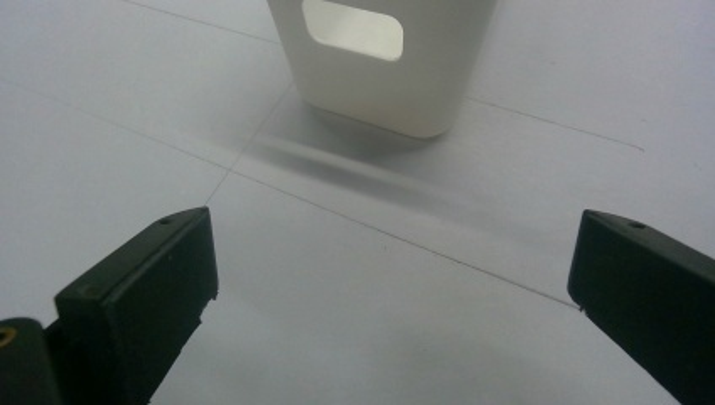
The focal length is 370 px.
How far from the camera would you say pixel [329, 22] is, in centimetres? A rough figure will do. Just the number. 24
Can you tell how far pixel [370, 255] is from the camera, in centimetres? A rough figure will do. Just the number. 16
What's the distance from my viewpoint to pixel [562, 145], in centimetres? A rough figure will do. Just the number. 19
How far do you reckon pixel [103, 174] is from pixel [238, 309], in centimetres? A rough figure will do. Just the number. 11
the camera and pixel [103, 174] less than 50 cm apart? Yes
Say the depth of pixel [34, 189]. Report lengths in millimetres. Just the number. 192
